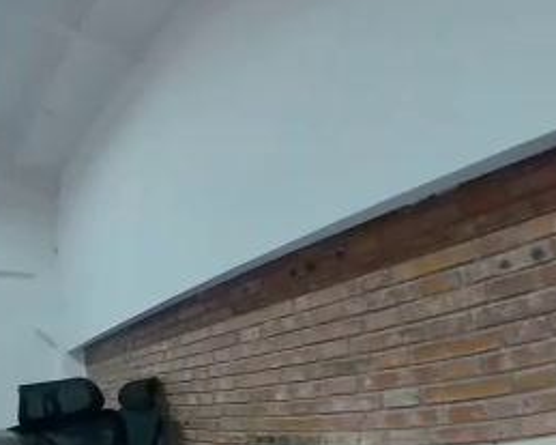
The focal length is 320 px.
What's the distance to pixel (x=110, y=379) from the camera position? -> Depth: 203.4 cm.
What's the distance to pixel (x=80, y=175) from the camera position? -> Depth: 260.6 cm.
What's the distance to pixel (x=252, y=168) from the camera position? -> Depth: 115.2 cm.
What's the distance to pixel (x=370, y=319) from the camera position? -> Depth: 90.5 cm.
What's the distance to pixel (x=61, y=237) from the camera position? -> Depth: 278.7 cm.
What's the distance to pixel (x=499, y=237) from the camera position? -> Depth: 72.8 cm.
